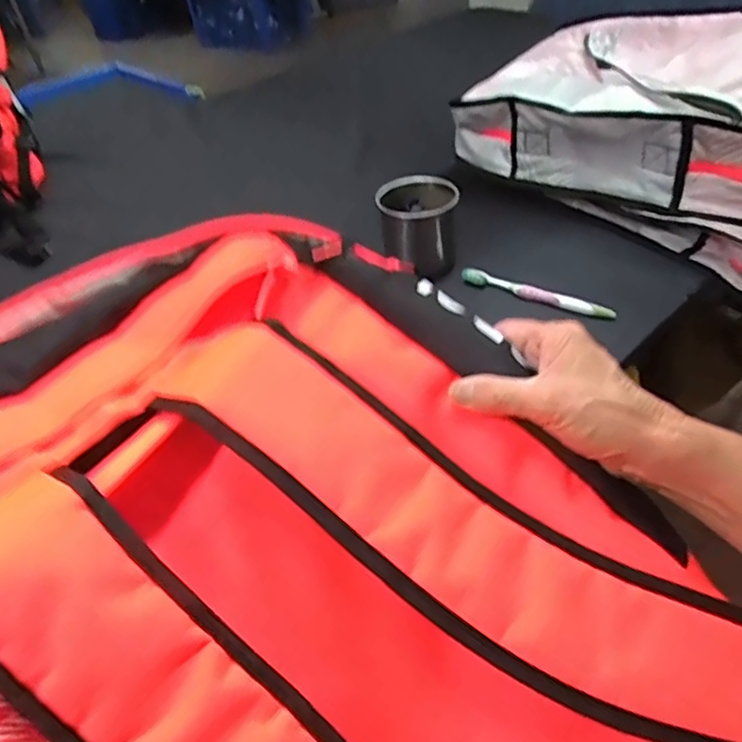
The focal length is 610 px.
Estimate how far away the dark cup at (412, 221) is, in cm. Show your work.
Opposite edges: (420, 174), (421, 277)
True size parallel to the image plane: about 13.4 cm
Size in the image = sqrt((421 - 420)^2 + (277 - 174)^2) = 103 px
Depth = focal length * true size / size in the image = 610 * 13.4 / 103 = 79.4 cm
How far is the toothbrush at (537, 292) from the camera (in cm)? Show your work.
Opposite edges: (462, 273), (616, 318)
True size parallel to the image plane: about 19.3 cm
Size in the image = sqrt((616 - 462)^2 + (318 - 273)^2) = 160 px
Depth = focal length * true size / size in the image = 610 * 19.3 / 160 = 73.6 cm
